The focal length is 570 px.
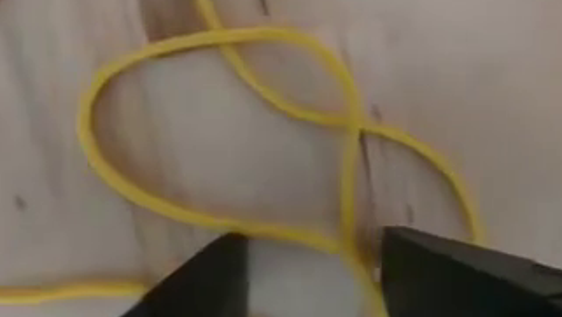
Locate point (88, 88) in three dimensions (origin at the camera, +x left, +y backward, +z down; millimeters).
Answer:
(33, -97, -12)

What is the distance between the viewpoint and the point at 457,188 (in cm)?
10.9

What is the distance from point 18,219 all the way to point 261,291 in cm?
4.7

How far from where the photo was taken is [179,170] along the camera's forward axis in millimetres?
103

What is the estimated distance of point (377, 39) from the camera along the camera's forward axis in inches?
3.97

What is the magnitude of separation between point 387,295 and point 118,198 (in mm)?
52

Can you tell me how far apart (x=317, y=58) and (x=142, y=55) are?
0.100 ft

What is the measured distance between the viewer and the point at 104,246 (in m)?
0.104

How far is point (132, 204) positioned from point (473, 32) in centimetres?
6.9

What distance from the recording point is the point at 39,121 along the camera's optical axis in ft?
0.319

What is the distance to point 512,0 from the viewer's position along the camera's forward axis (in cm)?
10.2

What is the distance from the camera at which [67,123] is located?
98 millimetres

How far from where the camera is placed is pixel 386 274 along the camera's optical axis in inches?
4.10

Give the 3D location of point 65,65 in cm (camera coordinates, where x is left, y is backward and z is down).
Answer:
(3.7, -9.5, -1.6)

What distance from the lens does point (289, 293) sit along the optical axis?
0.111m

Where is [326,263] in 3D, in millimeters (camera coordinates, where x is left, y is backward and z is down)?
(-9, -111, 20)

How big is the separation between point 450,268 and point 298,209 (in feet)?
0.109
